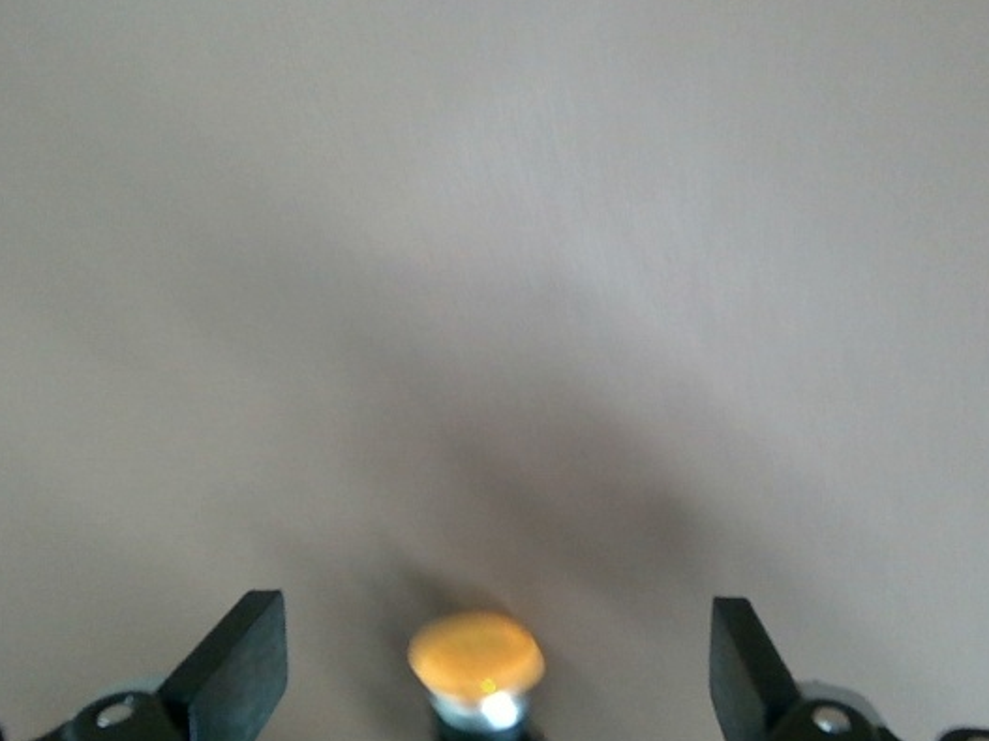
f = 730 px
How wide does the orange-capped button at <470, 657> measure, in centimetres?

Maybe 3.9 centimetres.

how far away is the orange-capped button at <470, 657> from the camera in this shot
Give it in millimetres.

Maybe 227 millimetres.

